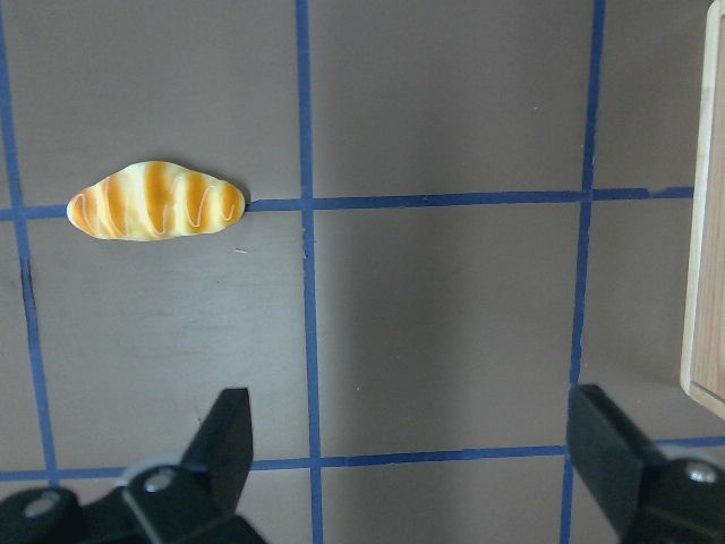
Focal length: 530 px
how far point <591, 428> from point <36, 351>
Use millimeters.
468 millimeters
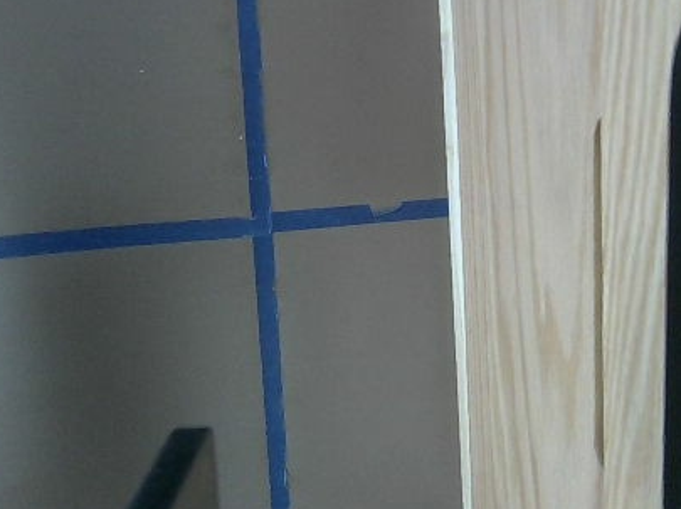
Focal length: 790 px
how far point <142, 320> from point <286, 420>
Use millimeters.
85 millimeters
